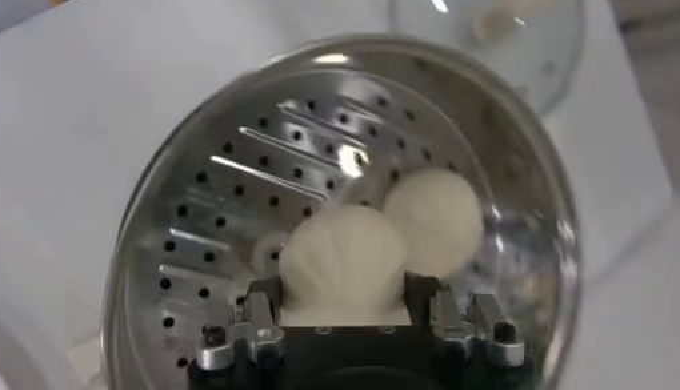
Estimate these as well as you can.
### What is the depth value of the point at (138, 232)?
about 0.250 m

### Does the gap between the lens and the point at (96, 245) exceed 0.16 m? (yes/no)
yes

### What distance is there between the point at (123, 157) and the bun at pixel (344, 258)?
about 0.262 m

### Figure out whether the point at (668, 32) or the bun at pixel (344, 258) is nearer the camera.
the bun at pixel (344, 258)

